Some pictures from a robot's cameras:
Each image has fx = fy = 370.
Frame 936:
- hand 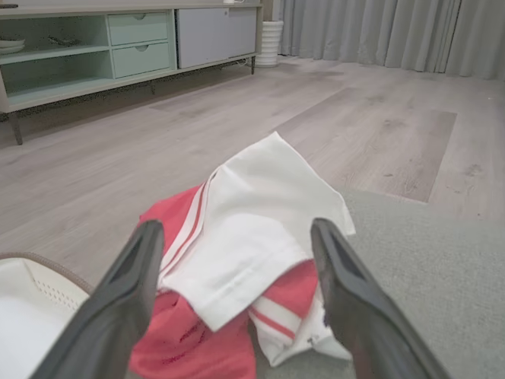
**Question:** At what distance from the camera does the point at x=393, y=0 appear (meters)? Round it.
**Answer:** ~3.3 metres.

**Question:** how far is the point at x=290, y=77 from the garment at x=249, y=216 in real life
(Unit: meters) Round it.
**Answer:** ~2.8 metres.

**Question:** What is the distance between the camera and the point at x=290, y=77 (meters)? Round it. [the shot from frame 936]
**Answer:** ~2.9 metres.

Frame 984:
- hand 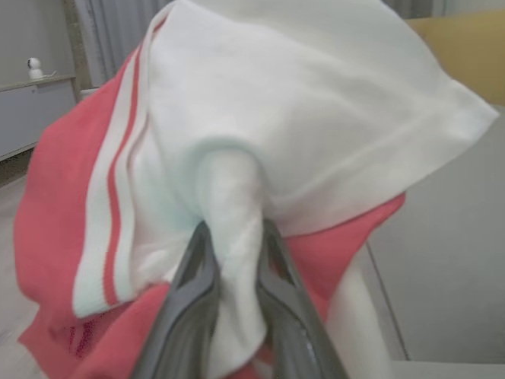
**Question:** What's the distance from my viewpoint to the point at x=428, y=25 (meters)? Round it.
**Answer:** ~2.4 metres.

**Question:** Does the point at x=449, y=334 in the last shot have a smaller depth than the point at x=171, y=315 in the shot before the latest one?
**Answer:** No.

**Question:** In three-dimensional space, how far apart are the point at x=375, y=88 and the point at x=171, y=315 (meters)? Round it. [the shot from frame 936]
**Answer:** ~2.7 metres.

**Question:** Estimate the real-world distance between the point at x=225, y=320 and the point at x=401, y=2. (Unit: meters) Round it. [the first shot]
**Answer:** ~3.7 metres.

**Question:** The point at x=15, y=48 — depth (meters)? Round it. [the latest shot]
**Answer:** ~2.4 metres.

